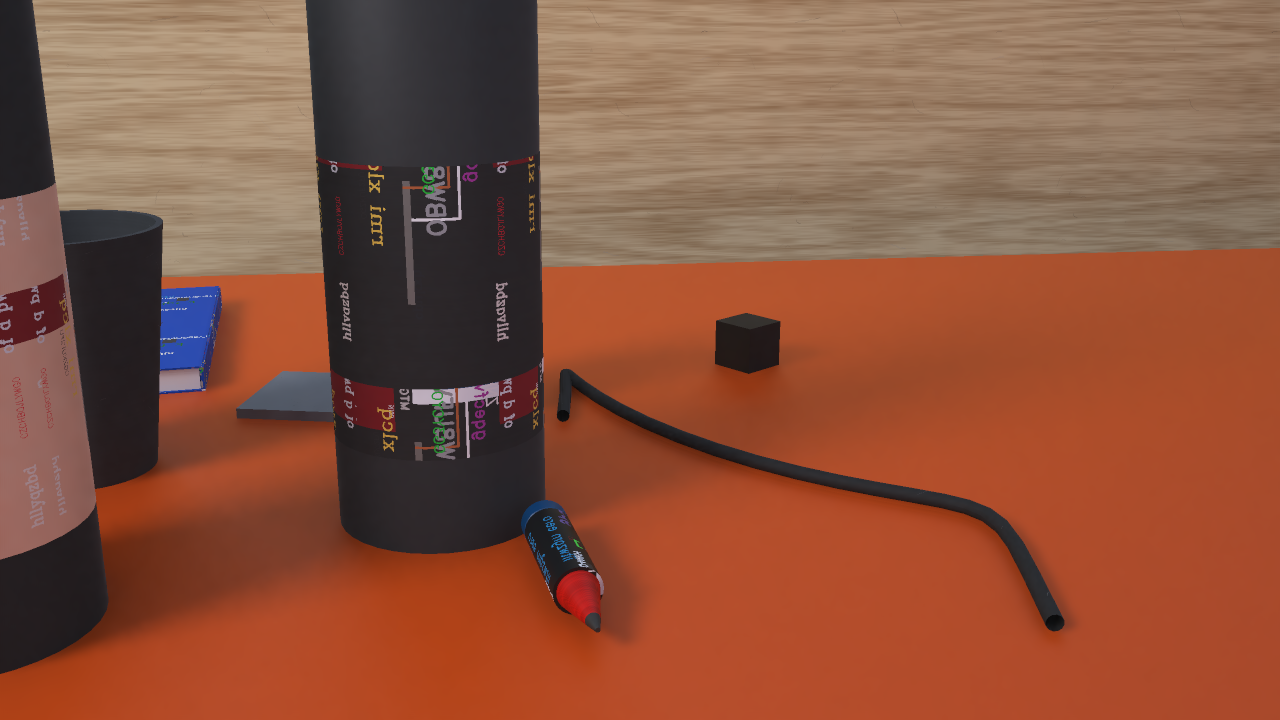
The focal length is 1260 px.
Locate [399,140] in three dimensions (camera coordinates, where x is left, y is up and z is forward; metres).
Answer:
(0.087, 0.080, 0.459)

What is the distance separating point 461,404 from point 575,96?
2.273ft

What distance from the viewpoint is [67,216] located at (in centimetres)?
59.9

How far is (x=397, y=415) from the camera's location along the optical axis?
49.0 cm

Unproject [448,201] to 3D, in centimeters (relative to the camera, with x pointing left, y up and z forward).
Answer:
(7.1, 5.9, 46.7)

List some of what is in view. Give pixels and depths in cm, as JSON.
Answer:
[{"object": "marker", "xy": [564, 562], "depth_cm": 45.8}]

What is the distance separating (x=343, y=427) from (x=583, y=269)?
513mm

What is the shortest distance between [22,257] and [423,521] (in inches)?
7.04

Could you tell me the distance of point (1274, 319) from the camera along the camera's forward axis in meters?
0.870

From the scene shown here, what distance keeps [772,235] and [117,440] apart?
74.4 centimetres

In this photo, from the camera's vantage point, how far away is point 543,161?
3.764 ft

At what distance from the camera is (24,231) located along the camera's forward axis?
1.305 feet

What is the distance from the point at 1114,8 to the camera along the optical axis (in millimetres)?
1186

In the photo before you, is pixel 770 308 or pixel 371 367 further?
pixel 770 308

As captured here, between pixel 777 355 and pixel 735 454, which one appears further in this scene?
pixel 777 355

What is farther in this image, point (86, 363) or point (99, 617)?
point (86, 363)

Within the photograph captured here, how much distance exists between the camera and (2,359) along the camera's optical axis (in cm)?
39.7

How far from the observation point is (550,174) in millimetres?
1152
